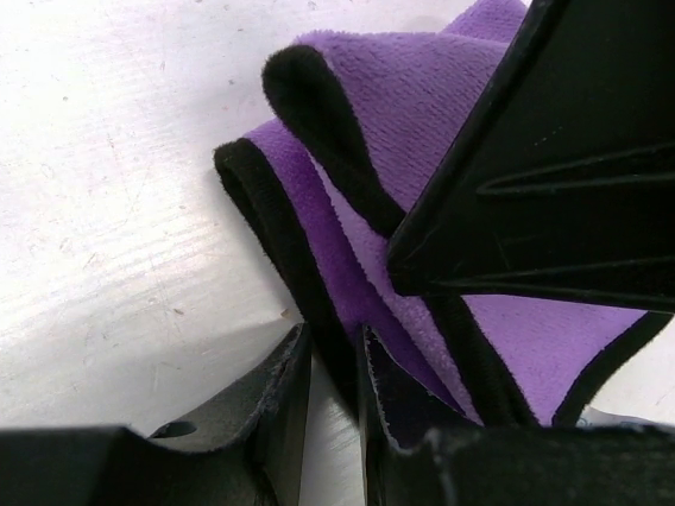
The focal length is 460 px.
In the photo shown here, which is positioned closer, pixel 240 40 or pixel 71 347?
pixel 71 347

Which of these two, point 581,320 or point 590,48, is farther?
point 581,320

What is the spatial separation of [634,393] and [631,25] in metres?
0.193

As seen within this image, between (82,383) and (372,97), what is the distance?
0.358 feet

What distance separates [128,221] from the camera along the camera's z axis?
0.461ft

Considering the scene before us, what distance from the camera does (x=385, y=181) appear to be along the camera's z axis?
0.121 metres

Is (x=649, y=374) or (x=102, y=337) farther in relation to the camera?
(x=649, y=374)

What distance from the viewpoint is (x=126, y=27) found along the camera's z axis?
5.91 inches

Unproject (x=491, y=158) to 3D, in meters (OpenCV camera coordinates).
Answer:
(0.030, -0.019, 0.090)

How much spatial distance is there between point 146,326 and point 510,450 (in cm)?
12.5

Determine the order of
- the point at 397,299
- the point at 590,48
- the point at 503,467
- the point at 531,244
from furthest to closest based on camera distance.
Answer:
1. the point at 397,299
2. the point at 531,244
3. the point at 590,48
4. the point at 503,467

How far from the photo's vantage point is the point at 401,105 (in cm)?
11.9

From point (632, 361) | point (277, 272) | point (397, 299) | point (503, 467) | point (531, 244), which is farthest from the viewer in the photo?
point (632, 361)

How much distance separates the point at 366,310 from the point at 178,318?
57mm

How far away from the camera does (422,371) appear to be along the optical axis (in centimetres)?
14.2

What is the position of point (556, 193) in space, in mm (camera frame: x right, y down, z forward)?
(41, -11, 85)

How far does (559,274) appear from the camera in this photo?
0.302 ft

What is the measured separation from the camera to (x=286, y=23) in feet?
0.564

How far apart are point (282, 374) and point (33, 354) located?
0.241 ft

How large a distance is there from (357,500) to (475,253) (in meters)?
0.098

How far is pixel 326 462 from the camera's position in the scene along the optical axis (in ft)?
0.488

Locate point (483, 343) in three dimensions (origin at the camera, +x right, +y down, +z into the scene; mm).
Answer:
(40, 25, 125)

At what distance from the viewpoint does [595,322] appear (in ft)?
0.520
